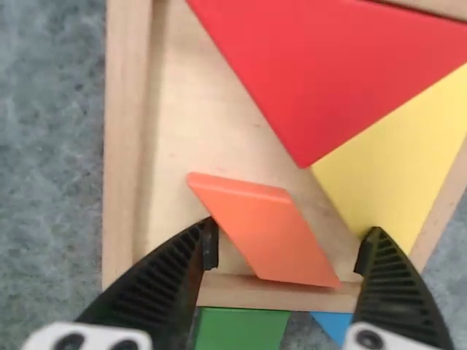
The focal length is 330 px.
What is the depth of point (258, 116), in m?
0.106
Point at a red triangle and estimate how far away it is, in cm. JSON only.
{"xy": [328, 65], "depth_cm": 9.7}
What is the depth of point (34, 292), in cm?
12.2
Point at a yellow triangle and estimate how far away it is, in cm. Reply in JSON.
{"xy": [387, 161], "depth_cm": 11.0}
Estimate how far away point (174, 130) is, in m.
0.104
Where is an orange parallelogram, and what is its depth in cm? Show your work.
Pixel: (266, 230)
Opposite edges: (238, 249), (295, 205)
Apparent size = √((295 − 238)² + (249 − 205)²) = 72 px
Real size ≈ 2.6 cm
Distance from the camera = focal length × real size / apparent size = 330 × 2.6 / 72 = 11.9 cm
